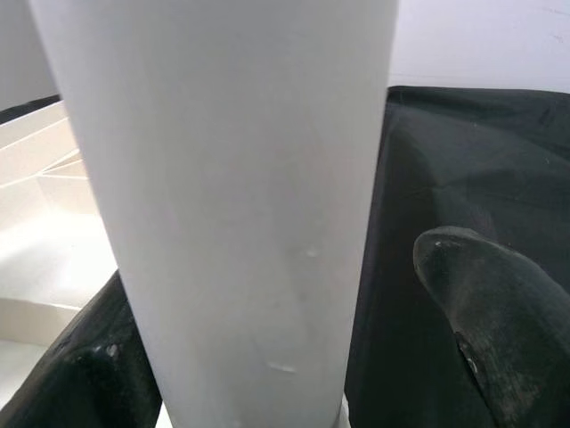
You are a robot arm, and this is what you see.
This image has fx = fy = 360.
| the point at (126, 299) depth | 0.064 m |
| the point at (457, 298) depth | 0.079 m |
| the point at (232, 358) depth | 0.058 m |
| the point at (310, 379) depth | 0.062 m |
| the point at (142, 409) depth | 0.065 m |
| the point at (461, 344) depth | 0.078 m |
